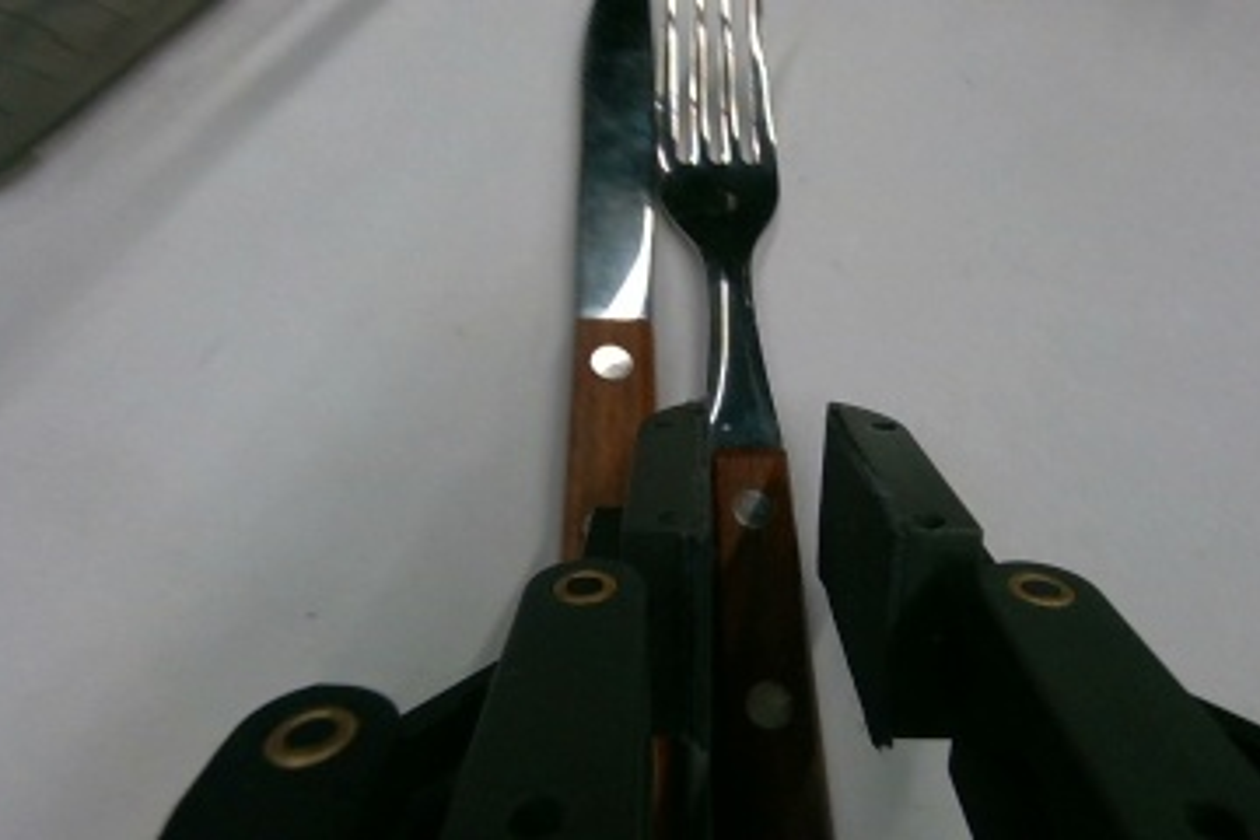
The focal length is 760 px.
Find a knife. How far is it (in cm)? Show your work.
Position in the image: (614, 208)
Endpoints: (580, 278), (650, 281)
Span in pixels = √((650 − 580)² + (281 − 278)²) = 70 px
Physical span ≈ 1.2 cm
Distance from the camera = focal length × physical span ÷ span in pixels = 760 × 1.2 ÷ 70 = 13.0 cm
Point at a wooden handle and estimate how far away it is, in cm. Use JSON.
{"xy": [768, 782], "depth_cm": 7.8}
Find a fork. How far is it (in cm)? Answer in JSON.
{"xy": [712, 103], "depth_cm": 15.7}
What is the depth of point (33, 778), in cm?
9.9
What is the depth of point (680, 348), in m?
0.13
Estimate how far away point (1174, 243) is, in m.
0.15
